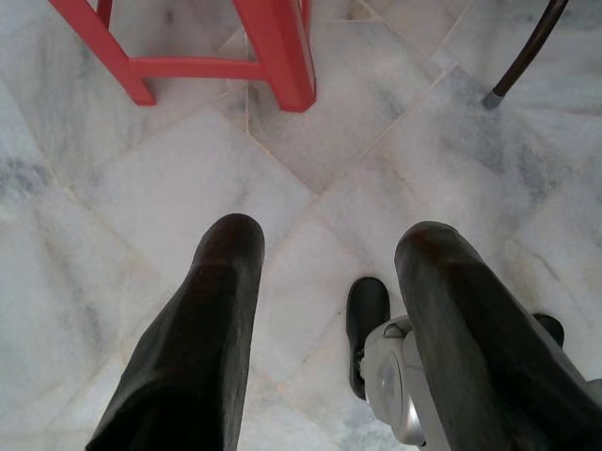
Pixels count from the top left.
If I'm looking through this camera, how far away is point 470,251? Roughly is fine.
About 8 centimetres
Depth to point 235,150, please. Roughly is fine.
About 68 centimetres
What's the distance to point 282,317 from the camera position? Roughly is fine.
About 65 centimetres
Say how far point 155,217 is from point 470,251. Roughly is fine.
About 67 centimetres
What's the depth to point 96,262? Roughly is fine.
About 69 centimetres
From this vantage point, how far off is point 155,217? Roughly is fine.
About 68 centimetres
